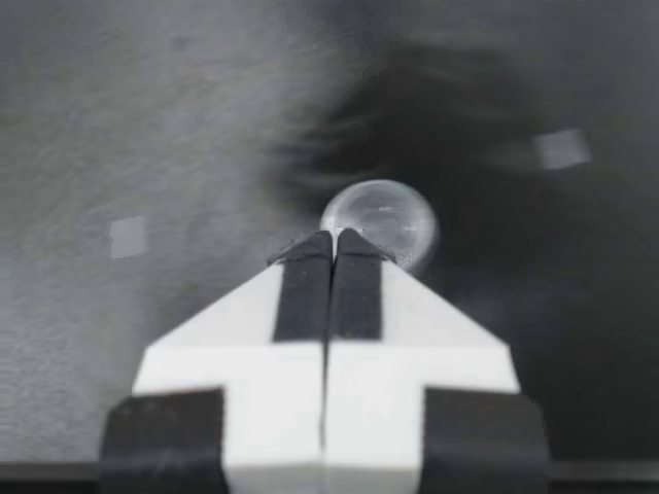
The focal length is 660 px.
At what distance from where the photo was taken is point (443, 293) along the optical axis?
11.37 inches

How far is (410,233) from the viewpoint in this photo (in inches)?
11.88

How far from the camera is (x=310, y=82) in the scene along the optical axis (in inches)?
13.54

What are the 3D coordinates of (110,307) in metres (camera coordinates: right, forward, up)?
(-0.103, 0.312, -0.024)

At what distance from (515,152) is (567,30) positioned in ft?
0.253

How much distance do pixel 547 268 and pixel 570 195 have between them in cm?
3.8

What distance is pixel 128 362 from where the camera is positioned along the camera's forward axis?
300 mm

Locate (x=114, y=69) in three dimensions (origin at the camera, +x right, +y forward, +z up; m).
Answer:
(-0.119, 0.370, 0.106)

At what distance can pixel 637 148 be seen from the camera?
302 millimetres

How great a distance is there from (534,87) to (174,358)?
0.293 metres

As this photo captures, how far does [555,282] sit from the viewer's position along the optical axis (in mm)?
283

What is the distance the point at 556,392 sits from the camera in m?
0.266

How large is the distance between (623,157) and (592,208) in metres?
0.030

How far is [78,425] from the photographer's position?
293mm

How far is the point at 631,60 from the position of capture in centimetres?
32.2

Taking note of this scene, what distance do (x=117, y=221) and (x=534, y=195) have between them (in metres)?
0.203

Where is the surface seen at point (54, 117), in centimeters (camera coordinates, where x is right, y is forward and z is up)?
(-15.1, 36.3, 7.7)

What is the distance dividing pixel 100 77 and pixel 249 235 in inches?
5.48
